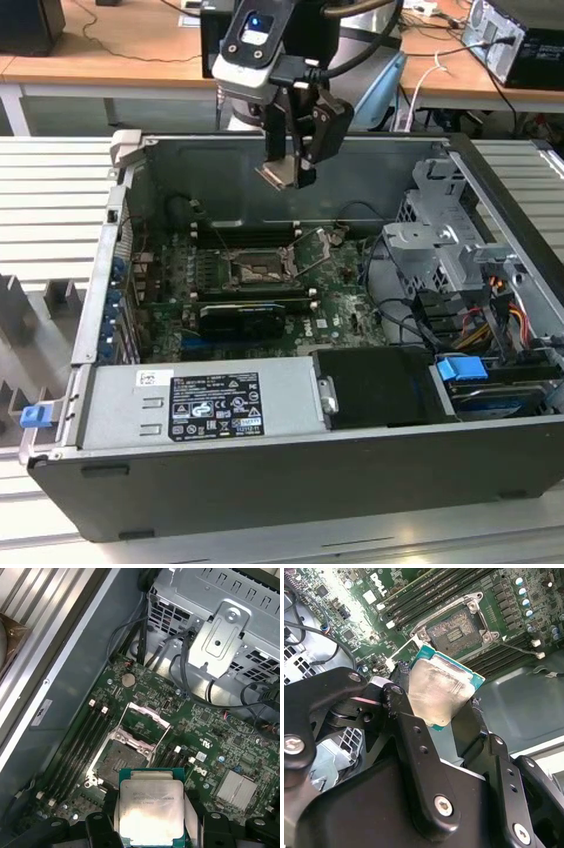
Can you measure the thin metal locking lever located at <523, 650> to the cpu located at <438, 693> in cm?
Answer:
roughly 22.0 cm
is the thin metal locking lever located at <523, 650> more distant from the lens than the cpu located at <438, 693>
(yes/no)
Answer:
yes
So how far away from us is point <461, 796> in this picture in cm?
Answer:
roughly 7.7 cm
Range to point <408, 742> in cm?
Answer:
roughly 7.9 cm
